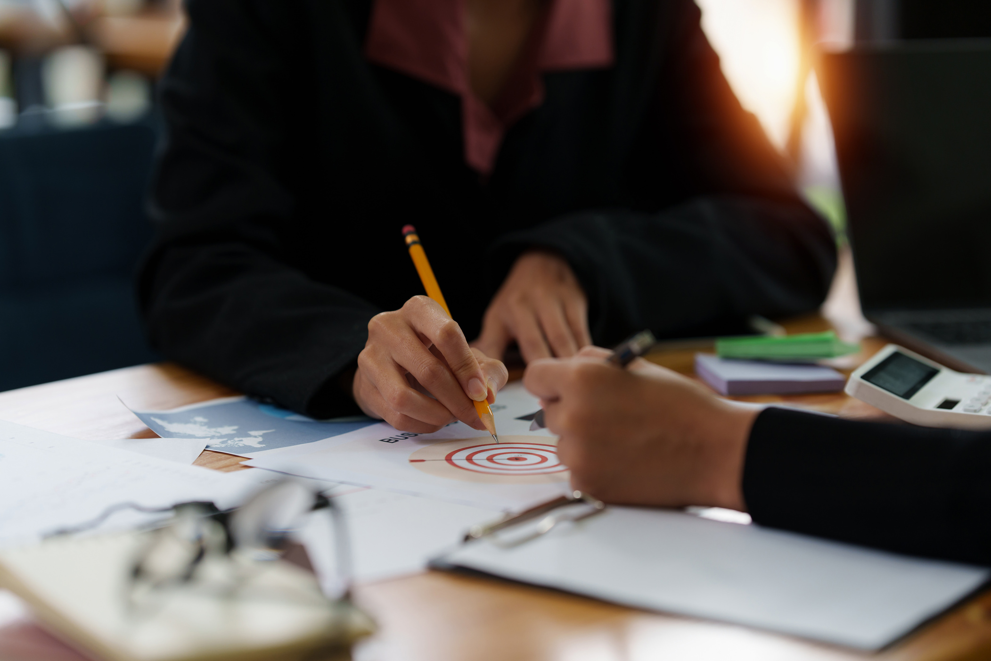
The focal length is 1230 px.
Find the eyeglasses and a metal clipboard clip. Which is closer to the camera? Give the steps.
Eyeglasses: at (240, 558), depth ~ 65.2 cm
Metal clipboard clip: at (537, 520), depth ~ 72.3 cm
Compare the depths: 65.2 < 72.3
Closer: eyeglasses
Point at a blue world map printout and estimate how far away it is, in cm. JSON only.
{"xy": [246, 426], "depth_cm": 94.5}
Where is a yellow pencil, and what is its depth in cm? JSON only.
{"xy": [440, 298], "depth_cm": 99.5}
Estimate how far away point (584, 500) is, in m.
0.76
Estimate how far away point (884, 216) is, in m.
1.27
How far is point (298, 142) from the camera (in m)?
1.33
